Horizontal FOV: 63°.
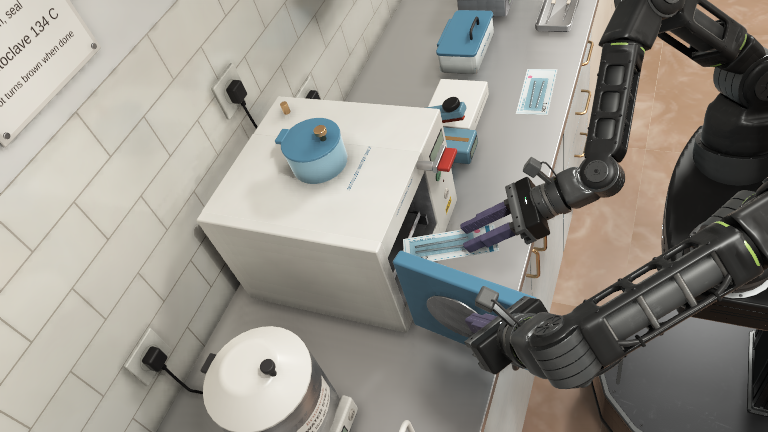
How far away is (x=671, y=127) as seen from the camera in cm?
261.7

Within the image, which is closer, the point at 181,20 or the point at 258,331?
the point at 258,331

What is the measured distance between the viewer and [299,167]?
3.764 ft

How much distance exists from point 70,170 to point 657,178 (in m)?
2.168

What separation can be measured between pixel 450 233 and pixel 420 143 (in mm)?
185

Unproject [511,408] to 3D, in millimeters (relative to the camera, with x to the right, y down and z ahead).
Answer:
(331, 500, 1616)

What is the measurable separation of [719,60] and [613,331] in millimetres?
738

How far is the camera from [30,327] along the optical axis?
0.947 metres

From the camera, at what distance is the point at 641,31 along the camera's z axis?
3.454 feet

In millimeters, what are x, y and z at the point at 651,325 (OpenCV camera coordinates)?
(302, 124, 703)

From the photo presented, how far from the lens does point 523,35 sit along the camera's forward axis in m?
1.793

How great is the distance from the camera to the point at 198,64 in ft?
3.957

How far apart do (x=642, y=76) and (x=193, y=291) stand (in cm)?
235.6

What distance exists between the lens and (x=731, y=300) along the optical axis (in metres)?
1.122

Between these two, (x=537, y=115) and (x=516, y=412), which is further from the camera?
(x=516, y=412)

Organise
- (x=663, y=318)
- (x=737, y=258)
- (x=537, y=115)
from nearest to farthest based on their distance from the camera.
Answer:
(x=737, y=258)
(x=537, y=115)
(x=663, y=318)

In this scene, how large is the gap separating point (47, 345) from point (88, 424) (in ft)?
0.614

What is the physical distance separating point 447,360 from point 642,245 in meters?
1.375

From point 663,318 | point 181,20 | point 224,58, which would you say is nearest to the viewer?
point 181,20

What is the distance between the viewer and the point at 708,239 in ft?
2.247

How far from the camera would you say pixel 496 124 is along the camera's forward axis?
1585 millimetres

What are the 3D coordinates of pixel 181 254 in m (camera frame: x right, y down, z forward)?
(-0.403, 0.077, 1.238)

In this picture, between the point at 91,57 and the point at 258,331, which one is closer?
the point at 91,57
